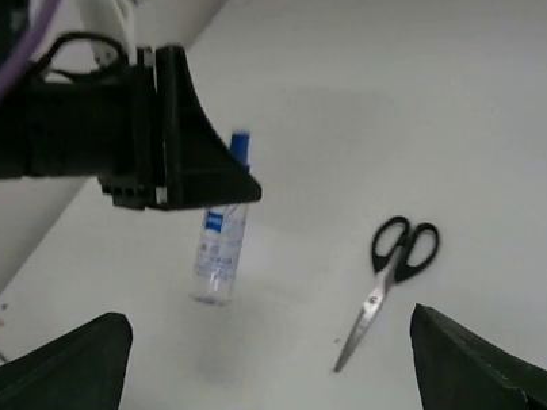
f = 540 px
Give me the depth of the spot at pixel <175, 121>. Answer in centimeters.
Around 32.2 centimeters.
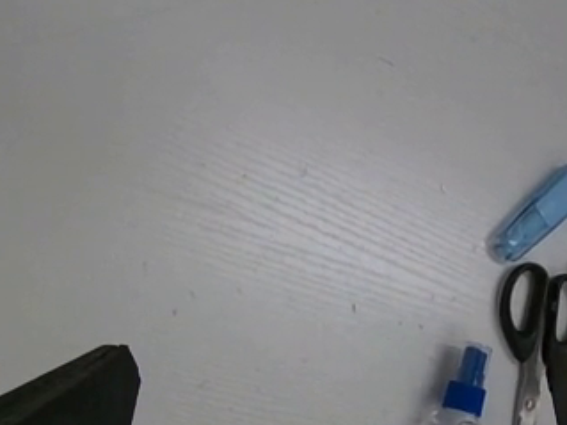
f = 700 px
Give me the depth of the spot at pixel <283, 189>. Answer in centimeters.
Around 37.9 centimeters.
